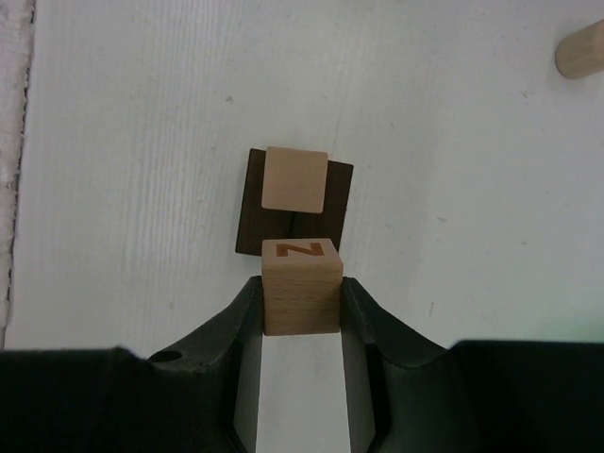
### is the spot at pixel [27, 285] more distant from the lens than the spot at pixel [355, 350]
A) No
B) Yes
B)

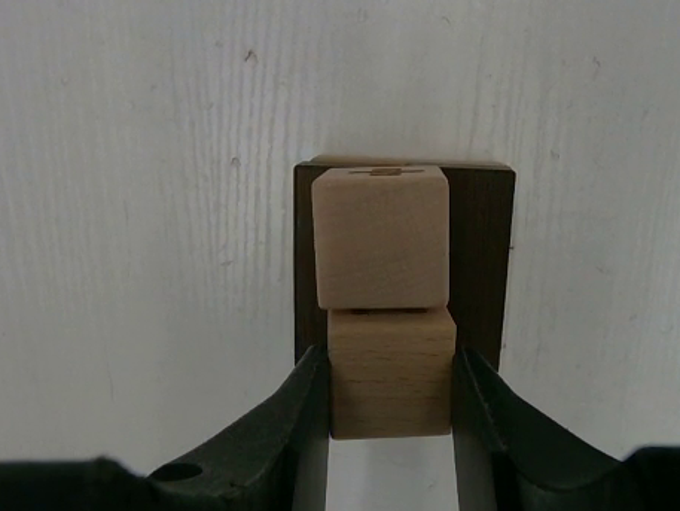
### is the spot at pixel [646, 142] more distant from the lens than the spot at pixel [212, 335]
A) No
B) Yes
A)

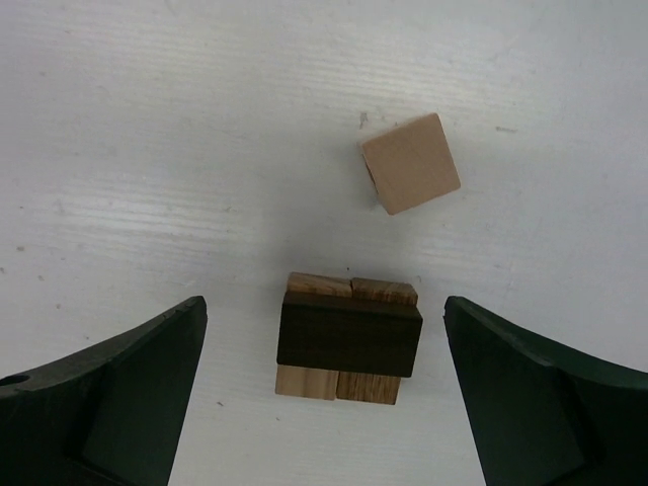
### is the spot at pixel [187, 89] more distant from the lens than the spot at pixel [436, 423]
A) No
B) Yes
A)

